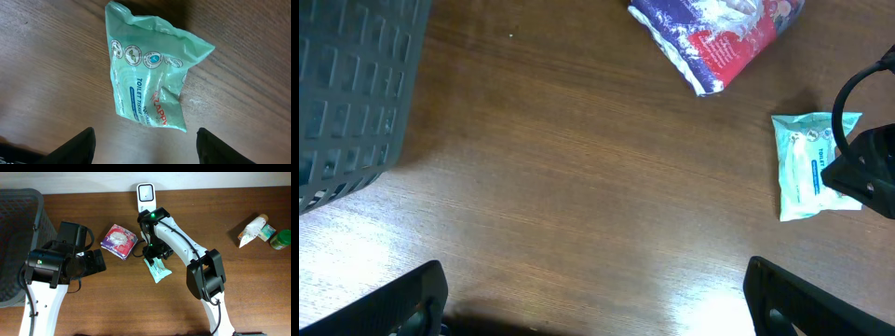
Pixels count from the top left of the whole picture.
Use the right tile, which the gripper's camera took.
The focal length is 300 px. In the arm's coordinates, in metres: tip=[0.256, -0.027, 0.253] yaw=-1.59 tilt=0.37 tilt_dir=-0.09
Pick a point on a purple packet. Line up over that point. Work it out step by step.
Purple packet: pixel (718, 38)
Going straight down, the gripper lands at: (590, 178)
Error right in the image: about 0.121 m
Error up in the image: about 0.143 m
Image right, in the arm's axes = (cos(yaw), sin(yaw)) = (cos(-1.59), sin(-1.59)) = (-0.019, -1.000)
Image up, in the arm's axes = (-sin(yaw), cos(yaw)) = (1.000, -0.019)
Move = error right * image right + error up * image up = 0.121 * (-0.019, -1.000) + 0.143 * (1.000, -0.019) = (0.141, -0.124) m
Target = tip + move = (0.256, -0.027) + (0.141, -0.124) = (0.397, -0.151) m
Distance to move = sqrt(0.141^2 + (-0.124)^2) = 0.188 m
Lined up before the move (within 0.02 m)? 0.188 >= 0.02, so no
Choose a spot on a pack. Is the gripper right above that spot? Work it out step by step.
Pack: pixel (807, 167)
Going straight down, the gripper lands at: (590, 178)
Error right in the image: about 0.241 m
Error up in the image: about 0.017 m
Image right, in the arm's axes = (cos(yaw), sin(yaw)) = (cos(-1.59), sin(-1.59)) = (-0.019, -1.000)
Image up, in the arm's axes = (-sin(yaw), cos(yaw)) = (1.000, -0.019)
Move = error right * image right + error up * image up = 0.241 * (-0.019, -1.000) + 0.017 * (1.000, -0.019) = (0.012, -0.241) m
Target = tip + move = (0.256, -0.027) + (0.012, -0.241) = (0.268, -0.268) m
Distance to move = sqrt(0.012^2 + (-0.241)^2) = 0.241 m
Lined up (within 0.02 m)? 0.241 >= 0.02, so no
